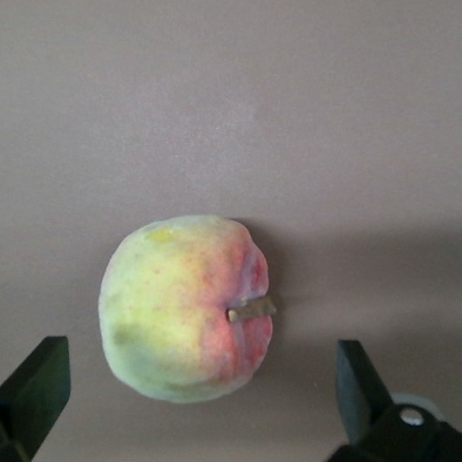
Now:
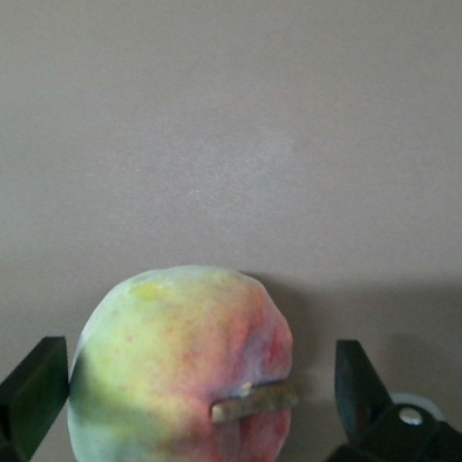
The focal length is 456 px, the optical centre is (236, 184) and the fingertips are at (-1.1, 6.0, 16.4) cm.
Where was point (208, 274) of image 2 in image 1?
[204, 219]
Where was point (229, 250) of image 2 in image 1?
[206, 204]
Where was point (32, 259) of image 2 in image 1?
[38, 223]
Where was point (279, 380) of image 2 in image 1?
[261, 296]
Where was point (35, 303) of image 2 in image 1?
[45, 258]
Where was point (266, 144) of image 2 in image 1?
[232, 113]
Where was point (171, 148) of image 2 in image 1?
[151, 120]
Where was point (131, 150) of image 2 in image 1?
[117, 124]
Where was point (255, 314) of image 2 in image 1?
[244, 245]
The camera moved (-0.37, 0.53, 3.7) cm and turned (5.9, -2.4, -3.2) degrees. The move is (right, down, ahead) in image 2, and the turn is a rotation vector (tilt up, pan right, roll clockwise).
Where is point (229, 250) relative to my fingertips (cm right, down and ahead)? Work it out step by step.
Same point in image 1: (206, 204)
Lens distortion: small
Corrected for the turn = (206, 204) rotated by (-5.9, 2.4, 3.2) degrees = (223, 250)
Parallax in x = 223 - 229 = -6 px, too small to triangulate
Depth by eye ≈ 19.9 cm
Right of the camera = (x - centre x) · depth / focal length = (229 - 236) · 19.9 / 456 = -0.3 cm
Down from the camera = (y - centre y) · depth / focal length = (250 - 184) · 19.9 / 456 = 2.9 cm
Offset = (right, down, depth) - fingertips = (-0.3, 2.9, 19.9) - (-1.1, 6.0, 16.4) = (0.8, -3.1, 3.5) cm
Between the fingers? no
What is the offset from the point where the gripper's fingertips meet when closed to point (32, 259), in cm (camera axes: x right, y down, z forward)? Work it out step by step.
Same point in image 1: (38, 223)
Lens distortion: small
Corrected for the turn = (38, 223) rotated by (-5.9, 2.4, 3.2) degrees = (55, 259)
Parallax in x = 55 - 32 = 23 px
Pixels from centre = 55 - 236 = -181 px
Depth = (focal length · move right - pixels from centre · move ahead) / parallax = (456 · (-0.37) - (-181) · 3.7) / 23 = (-168.72 - (-669.7)) / 23 = 500.98 / 23 = 21.8 cm
Right of the camera = (x - centre x) · depth / focal length = (32 - 236) · 21.8 / 456 = -9.8 cm
Down from the camera = (y - centre y) · depth / focal length = (259 - 184) · 21.8 / 456 = 3.6 cm
Offset = (right, down, depth) - fingertips = (-9.8, 3.6, 21.8) - (-1.1, 6.0, 16.4) = (-8.7, -2.4, 5.4) cm
Between the fingers? no
